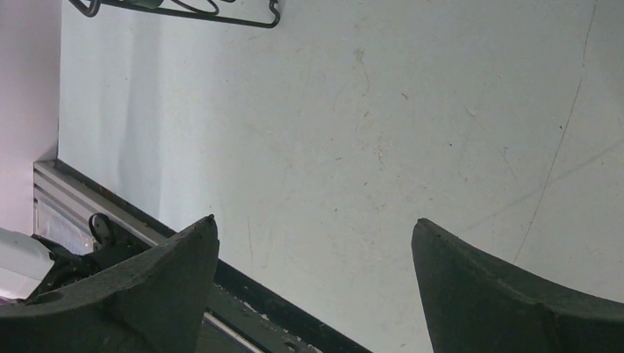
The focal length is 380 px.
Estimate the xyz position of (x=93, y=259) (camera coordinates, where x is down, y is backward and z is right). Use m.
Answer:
(0.109, -0.496, -0.286)

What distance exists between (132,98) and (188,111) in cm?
11.1

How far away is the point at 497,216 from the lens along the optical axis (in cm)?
29.2

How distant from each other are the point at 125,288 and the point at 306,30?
323 mm

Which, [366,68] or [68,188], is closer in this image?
[366,68]

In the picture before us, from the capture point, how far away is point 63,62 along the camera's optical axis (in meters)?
0.591

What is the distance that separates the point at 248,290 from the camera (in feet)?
1.475

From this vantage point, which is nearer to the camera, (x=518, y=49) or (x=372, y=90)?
(x=518, y=49)

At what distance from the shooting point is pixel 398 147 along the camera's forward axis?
327mm

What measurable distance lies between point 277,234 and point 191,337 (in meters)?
0.294

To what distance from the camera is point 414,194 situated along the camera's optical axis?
0.325 meters

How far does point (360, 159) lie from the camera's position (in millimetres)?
348

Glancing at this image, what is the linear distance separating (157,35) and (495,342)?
0.497 meters

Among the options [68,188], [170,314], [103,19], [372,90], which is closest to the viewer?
[170,314]

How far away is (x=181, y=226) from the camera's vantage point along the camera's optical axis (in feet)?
1.626

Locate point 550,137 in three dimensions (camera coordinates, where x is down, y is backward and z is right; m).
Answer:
(-0.028, -0.266, 0.171)

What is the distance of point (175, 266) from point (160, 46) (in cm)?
43.5

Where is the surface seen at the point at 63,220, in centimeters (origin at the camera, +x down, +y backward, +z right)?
(7.7, -65.5, -42.9)

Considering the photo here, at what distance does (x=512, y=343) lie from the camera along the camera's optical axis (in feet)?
0.236

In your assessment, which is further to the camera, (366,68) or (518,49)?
(366,68)

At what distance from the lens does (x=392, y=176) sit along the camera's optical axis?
0.333 metres

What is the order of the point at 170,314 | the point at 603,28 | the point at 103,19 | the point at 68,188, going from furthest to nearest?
the point at 68,188, the point at 103,19, the point at 603,28, the point at 170,314

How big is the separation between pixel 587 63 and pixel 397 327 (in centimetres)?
26.3
